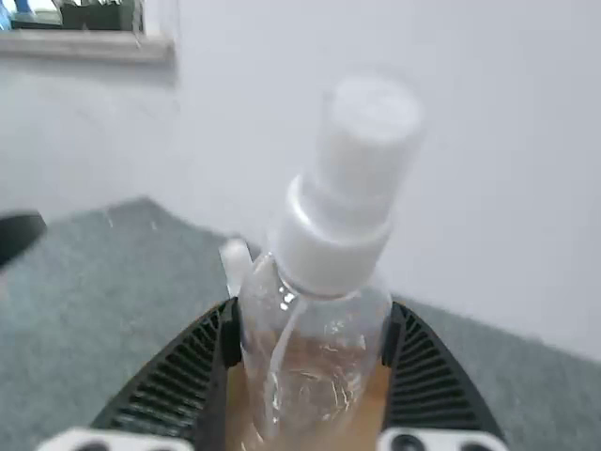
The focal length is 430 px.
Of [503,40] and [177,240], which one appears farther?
[177,240]

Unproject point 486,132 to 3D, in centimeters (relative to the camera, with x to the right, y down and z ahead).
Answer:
(19.8, -9.6, 44.6)

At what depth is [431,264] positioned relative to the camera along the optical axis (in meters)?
0.52

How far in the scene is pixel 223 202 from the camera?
0.68 metres

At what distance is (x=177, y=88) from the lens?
0.65m

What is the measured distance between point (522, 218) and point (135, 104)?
598 millimetres

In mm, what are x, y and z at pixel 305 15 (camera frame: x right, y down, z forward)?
(10, -251, 515)

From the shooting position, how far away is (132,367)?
38.0cm

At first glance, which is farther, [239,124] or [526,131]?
[239,124]

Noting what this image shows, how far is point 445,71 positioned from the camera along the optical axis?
454 mm

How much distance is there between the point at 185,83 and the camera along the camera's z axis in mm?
641

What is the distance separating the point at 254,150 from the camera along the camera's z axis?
61.4 centimetres

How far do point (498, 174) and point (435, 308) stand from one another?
16.9cm

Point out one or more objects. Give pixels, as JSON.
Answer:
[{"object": "held bottle", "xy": [314, 362]}]

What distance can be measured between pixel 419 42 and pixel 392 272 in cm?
27.6

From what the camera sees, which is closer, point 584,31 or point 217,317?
point 217,317

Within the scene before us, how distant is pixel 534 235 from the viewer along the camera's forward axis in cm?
44.9

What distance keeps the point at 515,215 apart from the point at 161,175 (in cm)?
54.7
